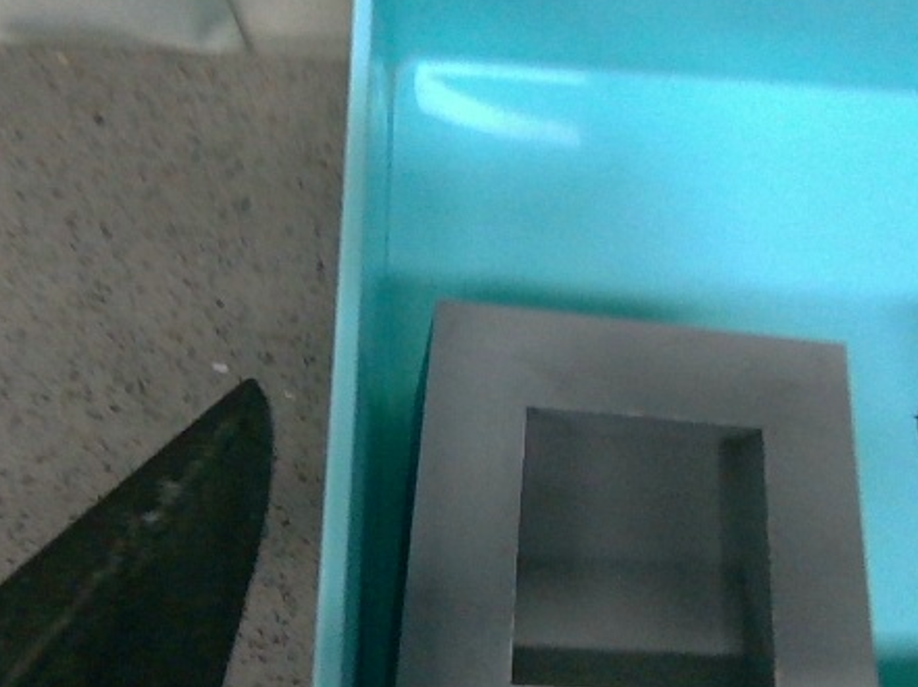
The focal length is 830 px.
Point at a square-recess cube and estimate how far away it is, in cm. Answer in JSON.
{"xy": [638, 563], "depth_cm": 16.2}
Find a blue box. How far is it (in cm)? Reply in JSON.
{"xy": [698, 71], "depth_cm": 29.4}
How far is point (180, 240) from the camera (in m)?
0.25
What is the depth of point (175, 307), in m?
0.24
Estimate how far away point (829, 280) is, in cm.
27.8
